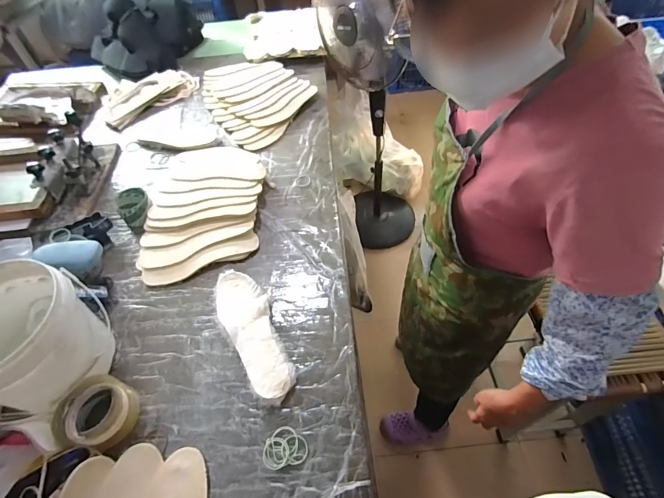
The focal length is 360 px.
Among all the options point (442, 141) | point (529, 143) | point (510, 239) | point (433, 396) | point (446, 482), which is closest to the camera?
point (529, 143)

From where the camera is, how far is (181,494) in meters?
0.528

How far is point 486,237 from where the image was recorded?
528 millimetres

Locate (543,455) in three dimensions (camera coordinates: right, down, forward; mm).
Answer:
(700, 682, 1193)

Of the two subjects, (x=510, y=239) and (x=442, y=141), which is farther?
(x=442, y=141)

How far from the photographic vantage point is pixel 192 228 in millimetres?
857

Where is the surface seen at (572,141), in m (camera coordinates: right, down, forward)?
(0.236, -0.106, 0.354)

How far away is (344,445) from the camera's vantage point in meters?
0.563

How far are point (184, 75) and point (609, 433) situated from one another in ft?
5.944

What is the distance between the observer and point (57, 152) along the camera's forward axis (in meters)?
0.950

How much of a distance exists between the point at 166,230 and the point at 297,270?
335mm

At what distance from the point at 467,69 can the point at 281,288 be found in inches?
21.06

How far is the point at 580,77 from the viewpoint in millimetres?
342

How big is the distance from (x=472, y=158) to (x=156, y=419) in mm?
652

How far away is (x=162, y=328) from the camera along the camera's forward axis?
723 mm

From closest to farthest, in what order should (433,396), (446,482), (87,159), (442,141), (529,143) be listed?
(529,143) → (442,141) → (433,396) → (87,159) → (446,482)

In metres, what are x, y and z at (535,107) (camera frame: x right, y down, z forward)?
(0.215, -0.149, 0.381)

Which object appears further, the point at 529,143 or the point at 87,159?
the point at 87,159

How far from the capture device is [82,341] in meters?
0.600

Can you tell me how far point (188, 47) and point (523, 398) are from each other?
5.570ft

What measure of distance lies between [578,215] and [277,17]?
1685 millimetres

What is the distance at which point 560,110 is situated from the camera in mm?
358

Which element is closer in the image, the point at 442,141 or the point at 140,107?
the point at 442,141
